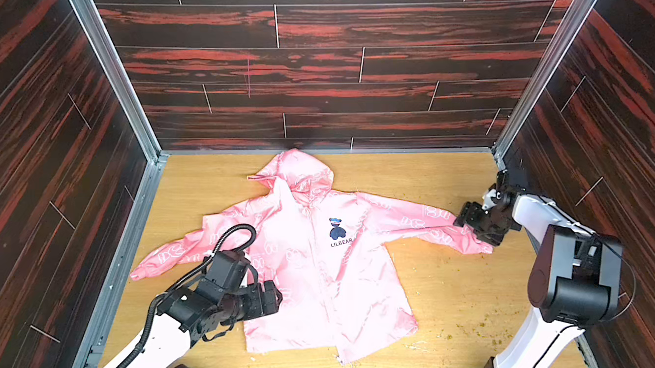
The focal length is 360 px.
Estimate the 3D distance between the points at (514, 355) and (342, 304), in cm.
38.3
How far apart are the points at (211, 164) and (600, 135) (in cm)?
106.5
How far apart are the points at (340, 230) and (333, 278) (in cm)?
14.6
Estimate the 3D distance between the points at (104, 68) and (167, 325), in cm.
77.1
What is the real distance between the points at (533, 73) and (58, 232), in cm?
127.7
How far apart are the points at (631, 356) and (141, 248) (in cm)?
117.9
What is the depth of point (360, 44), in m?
0.94
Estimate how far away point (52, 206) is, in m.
0.79
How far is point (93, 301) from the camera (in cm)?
94.1
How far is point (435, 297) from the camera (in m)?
0.92
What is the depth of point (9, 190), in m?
0.67
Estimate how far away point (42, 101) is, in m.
0.75
